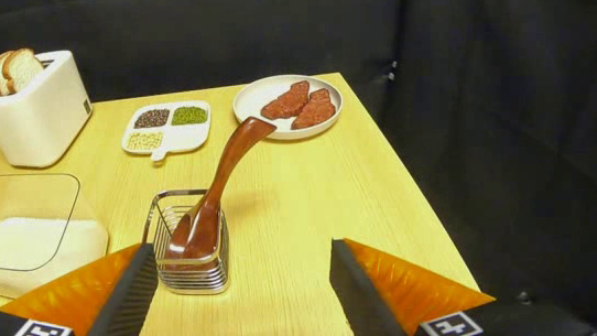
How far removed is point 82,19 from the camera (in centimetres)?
62.3

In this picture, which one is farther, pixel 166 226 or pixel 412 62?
pixel 412 62

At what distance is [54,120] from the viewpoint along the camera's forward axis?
51.2 cm

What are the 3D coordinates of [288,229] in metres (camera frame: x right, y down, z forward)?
(-0.011, 0.087, 0.435)

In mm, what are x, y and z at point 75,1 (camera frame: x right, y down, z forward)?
(-492, -401, 588)

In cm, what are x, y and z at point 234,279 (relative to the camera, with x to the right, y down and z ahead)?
(-6.6, 14.5, 37.9)

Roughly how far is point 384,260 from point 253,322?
25.6 centimetres

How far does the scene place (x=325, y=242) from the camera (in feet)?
1.366

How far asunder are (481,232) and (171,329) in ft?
2.636

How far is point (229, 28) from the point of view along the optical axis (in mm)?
742

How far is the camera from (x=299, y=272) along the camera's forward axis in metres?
0.384

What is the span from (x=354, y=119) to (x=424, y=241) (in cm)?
28.9

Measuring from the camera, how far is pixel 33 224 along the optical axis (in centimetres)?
40.8

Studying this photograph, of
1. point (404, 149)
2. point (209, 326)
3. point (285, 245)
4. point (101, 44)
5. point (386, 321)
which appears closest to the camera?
point (386, 321)

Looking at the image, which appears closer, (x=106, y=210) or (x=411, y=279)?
(x=411, y=279)

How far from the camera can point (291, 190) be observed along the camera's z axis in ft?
1.608

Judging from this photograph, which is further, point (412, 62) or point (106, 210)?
point (412, 62)

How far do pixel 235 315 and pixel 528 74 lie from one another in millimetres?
696

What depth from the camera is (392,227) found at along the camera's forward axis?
1.399 feet

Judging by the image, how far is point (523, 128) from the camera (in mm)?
655

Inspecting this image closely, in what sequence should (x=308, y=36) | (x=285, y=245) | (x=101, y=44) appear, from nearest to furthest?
(x=285, y=245), (x=101, y=44), (x=308, y=36)

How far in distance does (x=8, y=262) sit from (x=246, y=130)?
38.5 centimetres

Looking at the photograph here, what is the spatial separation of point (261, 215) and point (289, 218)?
0.036m
